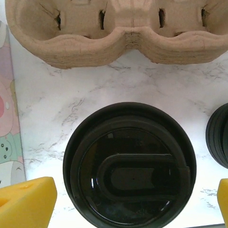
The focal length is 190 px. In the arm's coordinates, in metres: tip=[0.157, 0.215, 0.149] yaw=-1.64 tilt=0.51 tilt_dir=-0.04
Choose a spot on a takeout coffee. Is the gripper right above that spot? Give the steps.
Takeout coffee: at (128, 166)
Going straight down, the gripper lands at: (137, 175)
Gap right in the picture ≈ -0.005 m
Gap up in the picture ≈ 0.005 m
Picture right, in the arm's axes = (cos(yaw), sin(yaw)) = (cos(-1.64), sin(-1.64)) = (-0.069, -0.998)
Picture up, in the arm's axes = (-sin(yaw), cos(yaw)) = (0.998, -0.069)
Move = gap right × picture right + gap up × picture up = -0.005 × (-0.069, -0.998) + 0.005 × (0.998, -0.069) = (0.005, 0.005) m
Target = tip + move = (0.157, 0.215) + (0.005, 0.005) = (0.162, 0.220) m
Distance to move = √(0.005² + 0.005²) = 0.007 m
Lined up (within 0.02 m)? 0.007 < 0.02, so yes
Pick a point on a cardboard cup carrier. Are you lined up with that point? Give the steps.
Cardboard cup carrier: at (126, 28)
Going straight down, the gripper lands at: (137, 175)
Gap right in the picture ≈ -0.011 m
Gap up in the picture ≈ 0.113 m
Picture right, in the arm's axes = (cos(yaw), sin(yaw)) = (cos(-1.64), sin(-1.64)) = (-0.069, -0.998)
Picture up, in the arm's axes = (-sin(yaw), cos(yaw)) = (0.998, -0.069)
Move = gap right × picture right + gap up × picture up = -0.011 × (-0.069, -0.998) + 0.113 × (0.998, -0.069) = (0.114, 0.003) m
Target = tip + move = (0.157, 0.215) + (0.114, 0.003) = (0.271, 0.218) m
Distance to move = √(0.114² + 0.003²) = 0.114 m
Lined up (within 0.02 m)? 0.114 ≥ 0.02, so no
